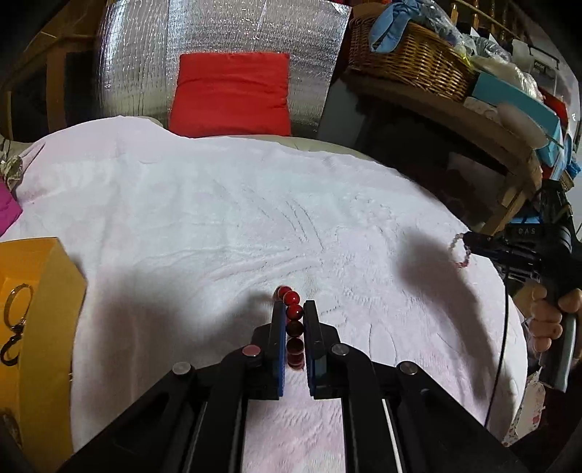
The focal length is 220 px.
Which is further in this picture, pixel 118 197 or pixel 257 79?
pixel 257 79

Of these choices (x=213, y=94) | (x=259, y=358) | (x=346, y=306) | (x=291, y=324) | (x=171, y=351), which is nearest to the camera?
(x=259, y=358)

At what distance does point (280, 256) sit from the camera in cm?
21.9

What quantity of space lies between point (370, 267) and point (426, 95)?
20.73 inches

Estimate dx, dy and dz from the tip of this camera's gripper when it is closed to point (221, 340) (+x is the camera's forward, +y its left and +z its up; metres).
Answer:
(0.019, 0.050, -0.031)

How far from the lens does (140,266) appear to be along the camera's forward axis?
0.575 feet

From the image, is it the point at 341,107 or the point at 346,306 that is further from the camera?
the point at 341,107

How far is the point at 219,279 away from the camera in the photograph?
0.186m

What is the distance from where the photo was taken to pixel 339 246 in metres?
0.248

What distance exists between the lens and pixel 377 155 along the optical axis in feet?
3.049

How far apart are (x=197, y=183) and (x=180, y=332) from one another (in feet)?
0.727

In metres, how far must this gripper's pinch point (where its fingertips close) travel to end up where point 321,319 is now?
0.058

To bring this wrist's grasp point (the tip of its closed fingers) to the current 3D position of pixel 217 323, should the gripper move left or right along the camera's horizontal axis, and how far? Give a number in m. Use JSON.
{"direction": "left", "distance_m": 0.055}

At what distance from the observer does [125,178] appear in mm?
282

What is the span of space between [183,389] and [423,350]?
0.671 feet

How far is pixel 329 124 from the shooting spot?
90.1 cm

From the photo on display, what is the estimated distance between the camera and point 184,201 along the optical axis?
258 mm

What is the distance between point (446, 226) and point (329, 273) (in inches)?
12.43

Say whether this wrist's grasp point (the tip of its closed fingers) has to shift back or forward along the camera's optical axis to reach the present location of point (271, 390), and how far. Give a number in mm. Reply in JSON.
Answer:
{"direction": "back", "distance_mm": 66}

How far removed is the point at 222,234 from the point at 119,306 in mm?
128

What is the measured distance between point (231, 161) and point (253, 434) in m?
0.386

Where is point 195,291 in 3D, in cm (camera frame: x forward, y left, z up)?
(17.1, 7.8, -3.5)

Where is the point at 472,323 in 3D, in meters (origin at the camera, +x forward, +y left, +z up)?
(0.202, -0.231, -0.093)

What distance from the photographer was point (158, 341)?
135 millimetres

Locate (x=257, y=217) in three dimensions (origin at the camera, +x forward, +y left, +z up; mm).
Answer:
(259, 38, 39)

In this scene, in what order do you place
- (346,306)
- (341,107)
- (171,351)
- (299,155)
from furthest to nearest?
(341,107) > (299,155) > (346,306) > (171,351)

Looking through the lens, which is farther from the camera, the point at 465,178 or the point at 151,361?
the point at 465,178
